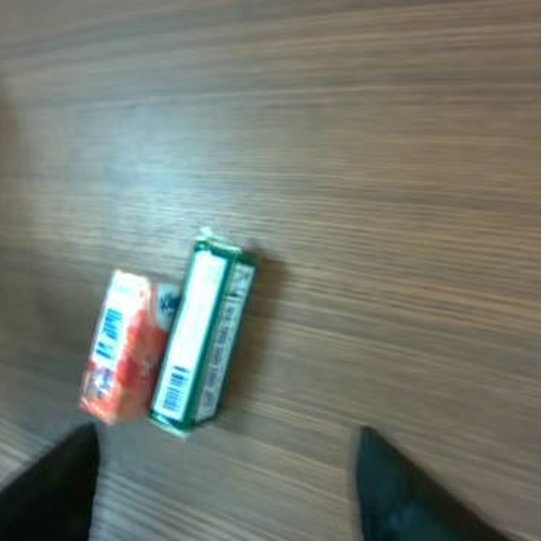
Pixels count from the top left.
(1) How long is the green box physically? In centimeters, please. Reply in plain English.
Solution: That's around 9.6 centimeters.
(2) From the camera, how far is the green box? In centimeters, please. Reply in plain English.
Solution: 23.8 centimeters, roughly.
